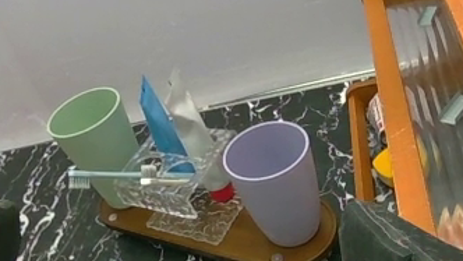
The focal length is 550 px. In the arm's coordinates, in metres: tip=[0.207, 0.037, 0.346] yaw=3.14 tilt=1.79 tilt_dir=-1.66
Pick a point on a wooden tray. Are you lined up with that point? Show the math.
Wooden tray: pixel (246, 247)
Where the gripper would land if it went straight down: below the image
Error right in the image ~ -0.054 m
Error up in the image ~ 0.269 m
Image right, in the arm's axes = (cos(yaw), sin(yaw)) = (cos(3.14), sin(3.14)) = (-1.000, 0.002)
Image up, in the arm's axes = (-sin(yaw), cos(yaw)) = (-0.002, -1.000)
Move = error right * image right + error up * image up = -0.054 * (-1.000, 0.002) + 0.269 * (-0.002, -1.000) = (0.053, -0.269) m
Target = tip + move = (0.207, 0.037) + (0.053, -0.269) = (0.260, -0.232) m
Length of the move = sqrt(0.053**2 + (-0.269)**2) = 0.274 m
Lined up (within 0.02 m)? 0.274 >= 0.02, so no
